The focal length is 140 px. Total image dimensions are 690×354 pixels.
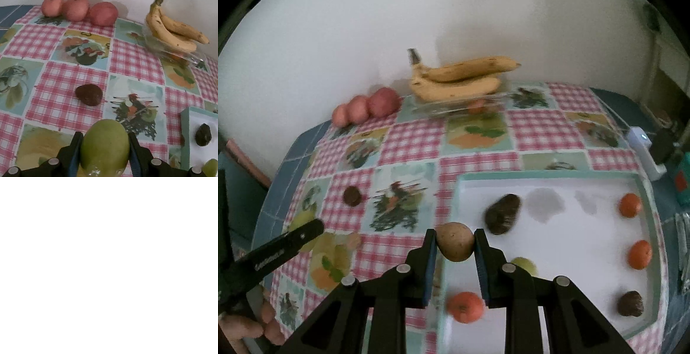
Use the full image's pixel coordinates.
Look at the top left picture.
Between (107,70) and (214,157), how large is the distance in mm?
319

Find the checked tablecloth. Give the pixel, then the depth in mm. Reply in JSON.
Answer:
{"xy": [65, 96], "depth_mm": 227}

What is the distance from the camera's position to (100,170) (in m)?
0.083

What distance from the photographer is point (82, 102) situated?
0.751 ft

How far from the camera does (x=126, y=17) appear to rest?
0.428 metres

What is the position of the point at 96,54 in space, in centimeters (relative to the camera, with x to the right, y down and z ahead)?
(-2.7, -7.3, 29.2)

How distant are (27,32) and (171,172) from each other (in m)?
0.385

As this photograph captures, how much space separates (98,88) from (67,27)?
0.218 meters

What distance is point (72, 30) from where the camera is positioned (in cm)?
32.6

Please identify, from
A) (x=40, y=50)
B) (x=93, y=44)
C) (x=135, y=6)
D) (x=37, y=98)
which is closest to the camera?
(x=37, y=98)

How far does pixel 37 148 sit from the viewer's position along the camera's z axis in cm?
17.0

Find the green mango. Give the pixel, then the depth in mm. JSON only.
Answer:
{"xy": [104, 149], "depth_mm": 88}

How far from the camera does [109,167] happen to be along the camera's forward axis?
0.084 metres

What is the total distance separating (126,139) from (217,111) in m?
0.351

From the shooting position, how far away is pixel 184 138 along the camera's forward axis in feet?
0.726

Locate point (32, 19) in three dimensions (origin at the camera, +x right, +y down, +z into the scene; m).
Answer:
(-0.224, -0.212, 0.330)

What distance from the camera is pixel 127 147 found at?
95 mm

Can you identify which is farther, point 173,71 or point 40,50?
point 173,71

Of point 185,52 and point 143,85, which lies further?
point 185,52
